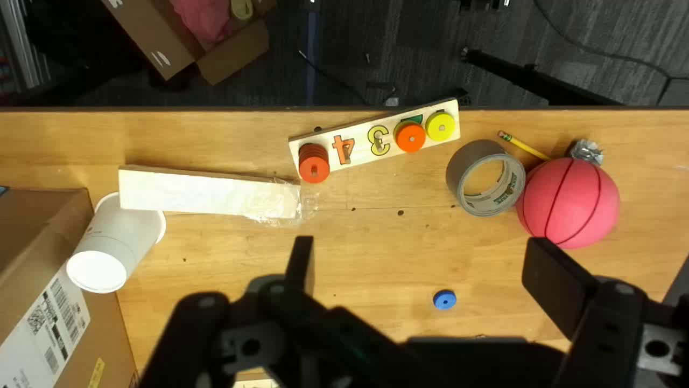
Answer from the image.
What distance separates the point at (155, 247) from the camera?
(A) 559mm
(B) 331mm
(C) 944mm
(A)
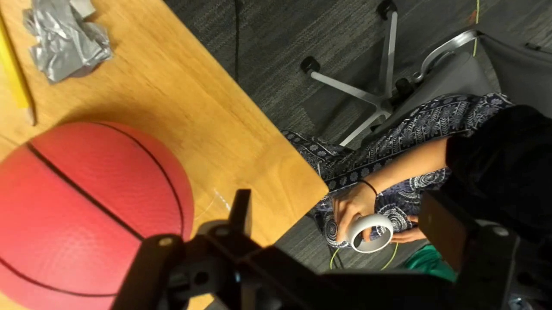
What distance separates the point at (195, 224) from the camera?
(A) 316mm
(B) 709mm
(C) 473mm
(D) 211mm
(A)
